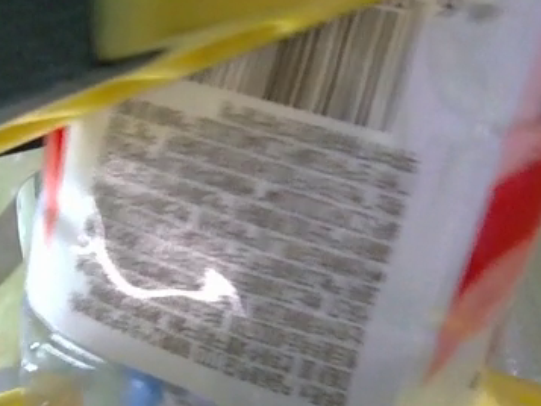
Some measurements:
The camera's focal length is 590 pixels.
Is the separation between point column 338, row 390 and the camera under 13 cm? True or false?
true

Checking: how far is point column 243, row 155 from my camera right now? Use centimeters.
6.1 cm

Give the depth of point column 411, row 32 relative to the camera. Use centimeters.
5.4 cm

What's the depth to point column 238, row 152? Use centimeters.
6.1 cm

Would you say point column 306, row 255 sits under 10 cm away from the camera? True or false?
true

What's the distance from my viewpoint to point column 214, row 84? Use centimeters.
6.1 cm

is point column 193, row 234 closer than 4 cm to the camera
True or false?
false

